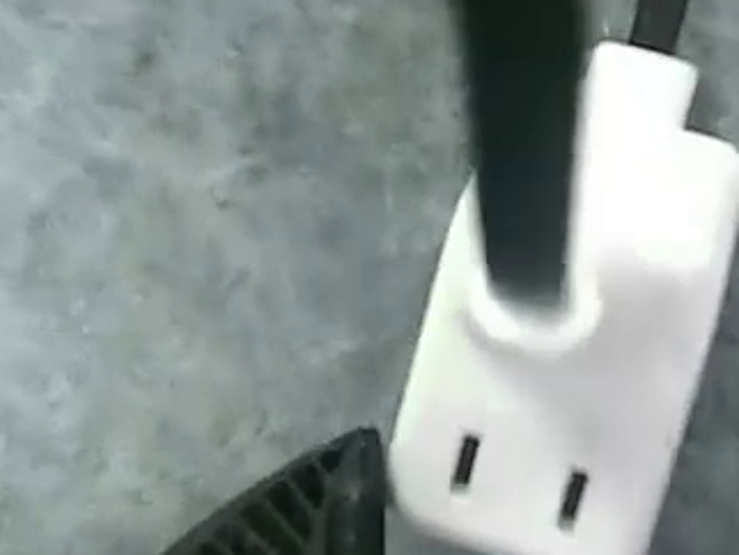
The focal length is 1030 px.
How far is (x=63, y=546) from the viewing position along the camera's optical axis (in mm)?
148

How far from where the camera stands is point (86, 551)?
0.15 metres

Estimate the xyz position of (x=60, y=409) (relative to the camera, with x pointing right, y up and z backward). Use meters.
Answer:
(-0.042, -0.018, -0.147)

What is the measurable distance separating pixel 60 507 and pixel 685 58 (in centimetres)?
10.2

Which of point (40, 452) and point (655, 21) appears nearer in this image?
point (655, 21)

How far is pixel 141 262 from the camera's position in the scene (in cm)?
14.1

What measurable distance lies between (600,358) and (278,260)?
47mm

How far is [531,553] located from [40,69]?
8.9 cm

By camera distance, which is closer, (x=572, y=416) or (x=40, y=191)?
(x=572, y=416)

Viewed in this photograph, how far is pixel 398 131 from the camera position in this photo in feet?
0.42

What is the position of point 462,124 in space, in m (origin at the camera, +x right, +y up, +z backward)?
(0.011, 0.019, -0.127)

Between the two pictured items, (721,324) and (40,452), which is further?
(40,452)

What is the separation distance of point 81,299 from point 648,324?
3.07 inches

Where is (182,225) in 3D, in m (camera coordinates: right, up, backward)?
(-0.024, 0.007, -0.139)

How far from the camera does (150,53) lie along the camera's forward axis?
138mm

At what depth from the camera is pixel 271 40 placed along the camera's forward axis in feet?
0.43

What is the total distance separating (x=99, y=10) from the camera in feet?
0.46

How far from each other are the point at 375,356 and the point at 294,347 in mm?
11

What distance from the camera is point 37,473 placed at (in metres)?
0.15

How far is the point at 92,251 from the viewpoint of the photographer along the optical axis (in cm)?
14.3

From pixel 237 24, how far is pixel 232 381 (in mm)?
46
